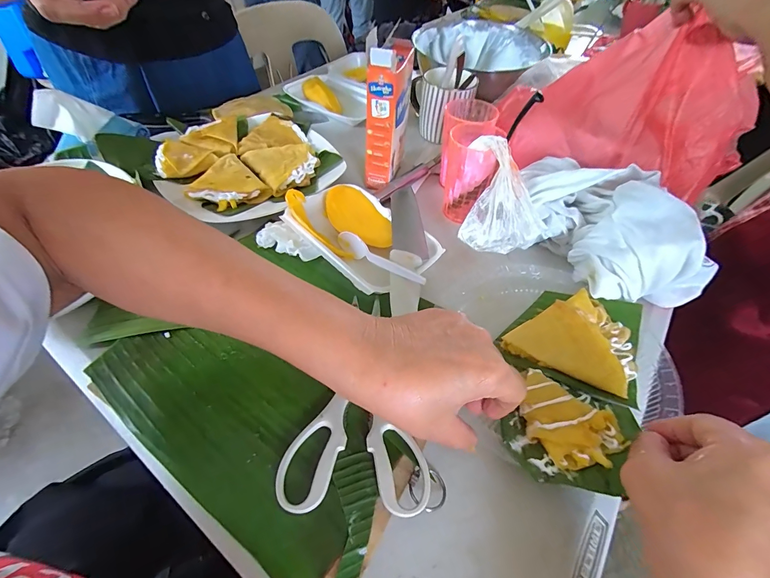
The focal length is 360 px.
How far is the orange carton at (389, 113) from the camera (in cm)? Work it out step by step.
Opposite edges: (392, 38), (379, 189)
Actual span ≈ 19.7 cm
Span in pixels = √((392 - 379)² + (189 - 38)²) = 152 px
Distance from the camera = focal length · actual span / span in pixels = 360 · 19.7 / 152 = 46.7 cm
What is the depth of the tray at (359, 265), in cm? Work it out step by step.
Opposite edges: (305, 200), (425, 283)
Actual span ≈ 17.1 cm
Span in pixels = √((425 - 305)² + (283 - 200)²) = 146 px
Distance from the camera = focal length · actual span / span in pixels = 360 · 17.1 / 146 = 42.2 cm
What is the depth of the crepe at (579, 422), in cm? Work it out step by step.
Opposite edges: (526, 383), (629, 442)
Actual span ≈ 9.3 cm
Span in pixels = √((629 - 526)² + (442 - 383)²) = 119 px
Distance from the camera = focal length · actual span / span in pixels = 360 · 9.3 / 119 = 28.1 cm
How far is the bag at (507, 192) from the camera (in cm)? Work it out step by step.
Opposite edges: (499, 136), (499, 253)
Actual span ≈ 12.9 cm
Span in pixels = 253 - 136 = 117 px
Distance from the camera = focal length · actual span / span in pixels = 360 · 12.9 / 117 = 39.7 cm
